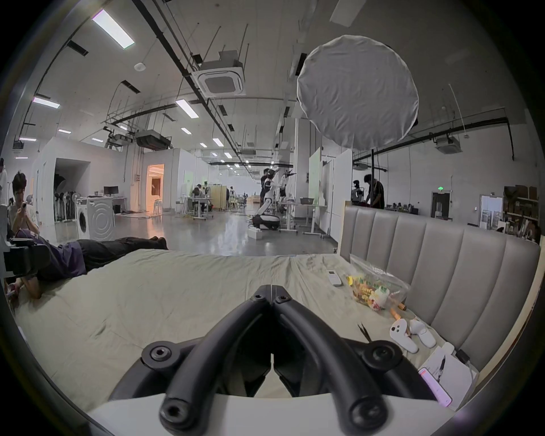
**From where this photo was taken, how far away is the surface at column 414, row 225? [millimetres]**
~456 mm.

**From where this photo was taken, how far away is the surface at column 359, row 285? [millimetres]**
~507 mm.

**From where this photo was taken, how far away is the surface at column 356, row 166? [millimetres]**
~8201 mm.

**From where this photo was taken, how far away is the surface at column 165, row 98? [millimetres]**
~3496 mm.

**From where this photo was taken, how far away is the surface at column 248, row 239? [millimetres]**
~3241 mm.

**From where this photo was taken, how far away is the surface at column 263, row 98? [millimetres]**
~5277 mm.

